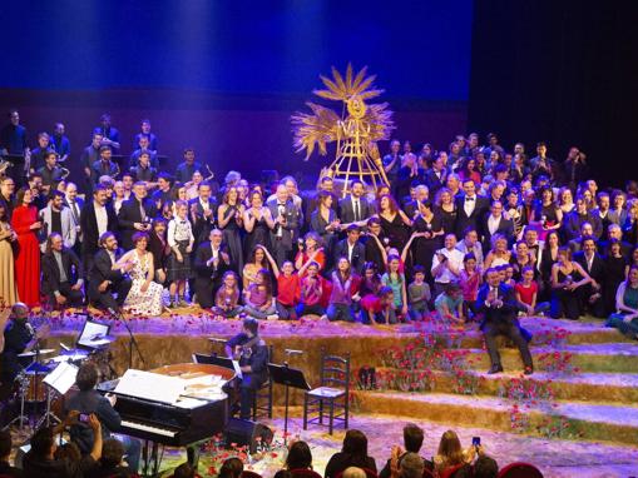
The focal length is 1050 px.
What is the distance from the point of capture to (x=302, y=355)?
1009 cm

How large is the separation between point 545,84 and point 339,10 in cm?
337

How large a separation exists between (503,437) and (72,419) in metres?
4.39

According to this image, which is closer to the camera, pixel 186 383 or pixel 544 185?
pixel 186 383

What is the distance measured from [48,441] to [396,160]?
8741 millimetres

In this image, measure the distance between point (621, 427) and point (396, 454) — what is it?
13.3 ft

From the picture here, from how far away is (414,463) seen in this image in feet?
18.4

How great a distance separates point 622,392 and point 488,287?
5.44ft

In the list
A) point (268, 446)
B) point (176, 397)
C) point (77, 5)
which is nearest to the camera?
point (176, 397)

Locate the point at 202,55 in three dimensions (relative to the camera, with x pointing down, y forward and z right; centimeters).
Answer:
(-279, 1594, -177)

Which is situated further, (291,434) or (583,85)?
(583,85)

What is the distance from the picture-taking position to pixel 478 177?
522 inches

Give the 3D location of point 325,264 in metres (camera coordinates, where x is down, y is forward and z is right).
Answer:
(0.27, 11.10, 0.07)

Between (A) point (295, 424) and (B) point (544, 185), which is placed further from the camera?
(B) point (544, 185)

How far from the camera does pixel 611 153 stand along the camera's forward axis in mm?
14938

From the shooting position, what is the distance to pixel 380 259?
11218 mm

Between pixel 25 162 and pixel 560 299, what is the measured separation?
6.41 metres

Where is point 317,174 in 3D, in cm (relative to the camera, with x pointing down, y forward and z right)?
(-102, 1653, -2)

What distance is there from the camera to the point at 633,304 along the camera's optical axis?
11096mm

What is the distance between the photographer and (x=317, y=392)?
9.23 m

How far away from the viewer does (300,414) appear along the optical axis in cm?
981

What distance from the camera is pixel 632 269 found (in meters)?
11.1

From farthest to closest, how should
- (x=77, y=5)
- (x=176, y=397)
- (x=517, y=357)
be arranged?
(x=77, y=5), (x=517, y=357), (x=176, y=397)
